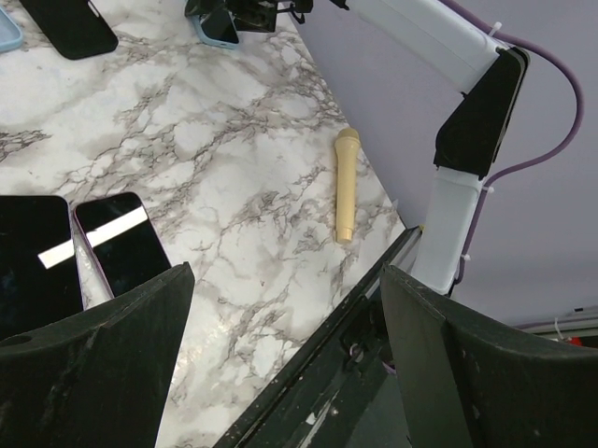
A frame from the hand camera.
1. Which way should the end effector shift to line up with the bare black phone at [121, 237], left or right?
left
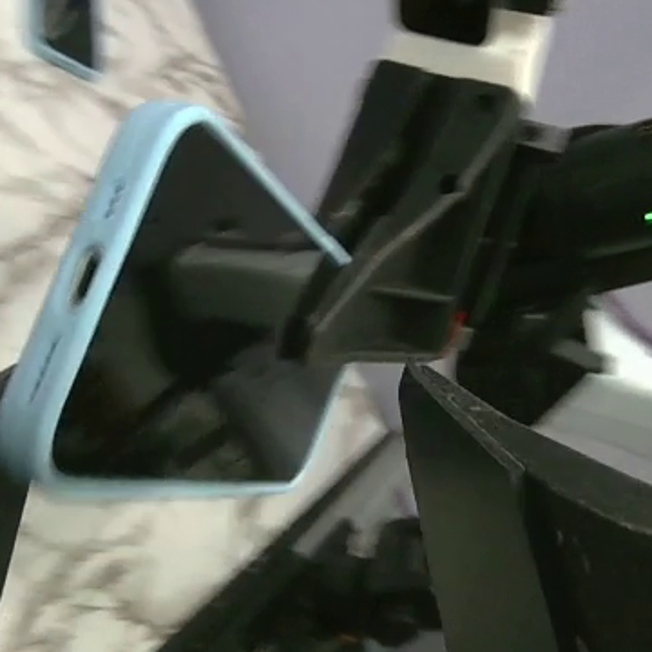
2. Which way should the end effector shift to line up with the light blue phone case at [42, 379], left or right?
left
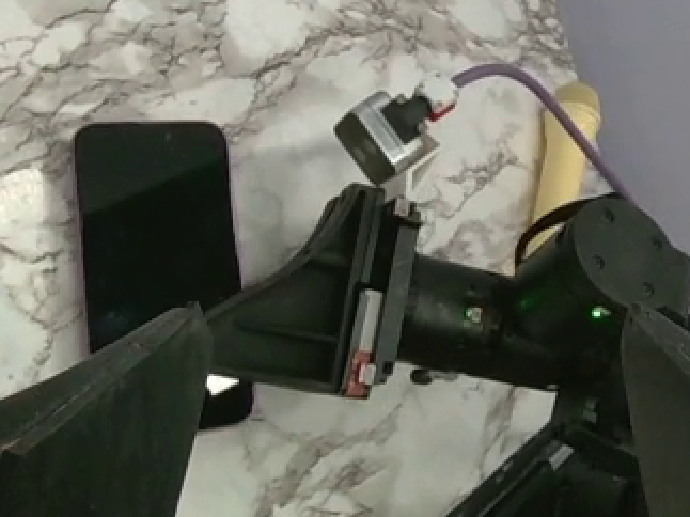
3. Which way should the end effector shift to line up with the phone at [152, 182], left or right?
left
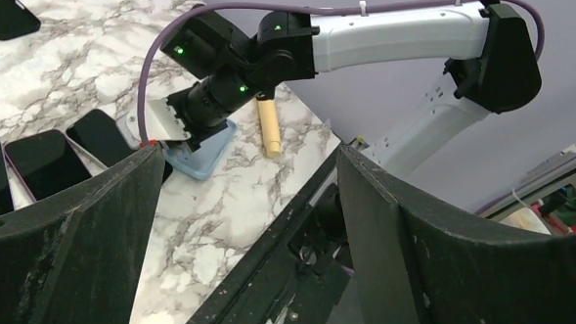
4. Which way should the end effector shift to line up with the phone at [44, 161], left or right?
left
